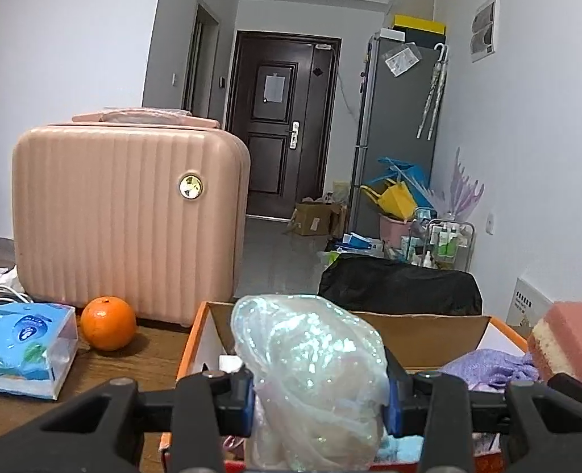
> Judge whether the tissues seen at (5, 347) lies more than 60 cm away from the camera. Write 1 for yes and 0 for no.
0
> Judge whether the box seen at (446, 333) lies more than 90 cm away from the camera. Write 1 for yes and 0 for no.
0
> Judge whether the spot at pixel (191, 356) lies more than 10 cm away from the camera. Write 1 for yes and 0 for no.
1
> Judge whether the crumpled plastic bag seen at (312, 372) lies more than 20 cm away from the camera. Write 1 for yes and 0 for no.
0
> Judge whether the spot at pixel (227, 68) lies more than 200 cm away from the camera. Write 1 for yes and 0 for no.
1
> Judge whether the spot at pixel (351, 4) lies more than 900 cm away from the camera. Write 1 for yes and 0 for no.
0
